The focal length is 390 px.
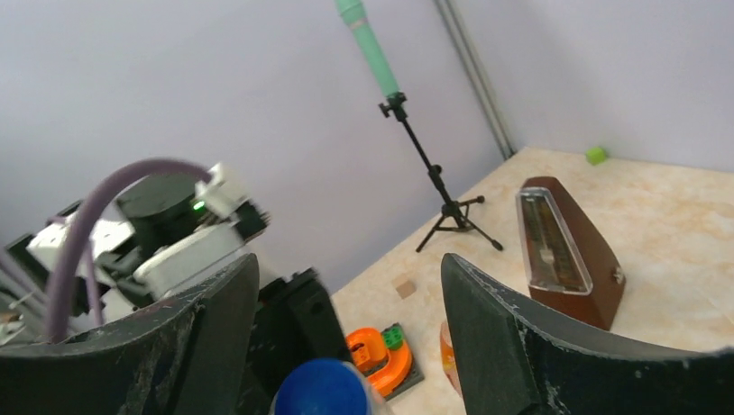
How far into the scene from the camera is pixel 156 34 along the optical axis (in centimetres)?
69.0

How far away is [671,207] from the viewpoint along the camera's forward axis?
586 mm

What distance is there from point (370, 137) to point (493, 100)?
12.71 inches

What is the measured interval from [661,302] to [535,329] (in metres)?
0.522

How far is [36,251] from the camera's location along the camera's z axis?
41.5 centimetres

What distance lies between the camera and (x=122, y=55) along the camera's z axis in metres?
0.679

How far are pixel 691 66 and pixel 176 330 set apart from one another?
2.325ft

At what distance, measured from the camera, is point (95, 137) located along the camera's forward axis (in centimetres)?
69.2

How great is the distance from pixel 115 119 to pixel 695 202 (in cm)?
95.9

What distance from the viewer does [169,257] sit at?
16.1 cm

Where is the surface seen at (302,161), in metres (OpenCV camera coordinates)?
(-0.139, -0.098, 0.834)

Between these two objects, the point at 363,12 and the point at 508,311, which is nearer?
the point at 508,311

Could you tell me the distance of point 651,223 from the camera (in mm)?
581

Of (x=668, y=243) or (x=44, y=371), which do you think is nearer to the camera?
(x=44, y=371)

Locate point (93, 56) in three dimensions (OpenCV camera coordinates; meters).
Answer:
(-0.477, -0.264, 0.664)

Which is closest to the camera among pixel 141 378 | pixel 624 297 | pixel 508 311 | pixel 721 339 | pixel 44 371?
pixel 44 371

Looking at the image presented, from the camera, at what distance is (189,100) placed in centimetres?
73.3

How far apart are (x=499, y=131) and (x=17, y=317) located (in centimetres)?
108.9

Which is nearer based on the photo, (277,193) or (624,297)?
(624,297)

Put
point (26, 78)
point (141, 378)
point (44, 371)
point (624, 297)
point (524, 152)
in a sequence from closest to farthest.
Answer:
1. point (44, 371)
2. point (141, 378)
3. point (624, 297)
4. point (26, 78)
5. point (524, 152)

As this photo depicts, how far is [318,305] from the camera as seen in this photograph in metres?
0.214

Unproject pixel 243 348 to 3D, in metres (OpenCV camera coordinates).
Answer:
(-0.040, 0.046, 0.124)
